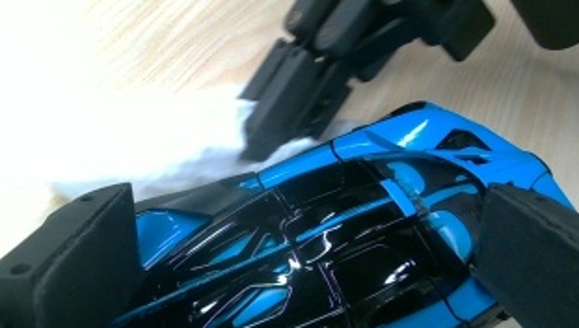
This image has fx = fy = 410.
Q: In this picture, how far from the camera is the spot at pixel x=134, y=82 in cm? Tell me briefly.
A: The camera is 17.4 cm from the spot at pixel x=134, y=82.
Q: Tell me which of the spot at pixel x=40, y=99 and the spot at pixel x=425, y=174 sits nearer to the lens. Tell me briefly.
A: I'd say the spot at pixel x=425, y=174.
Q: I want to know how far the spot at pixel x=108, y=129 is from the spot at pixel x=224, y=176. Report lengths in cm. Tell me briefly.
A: Around 6.1 cm, point to point.
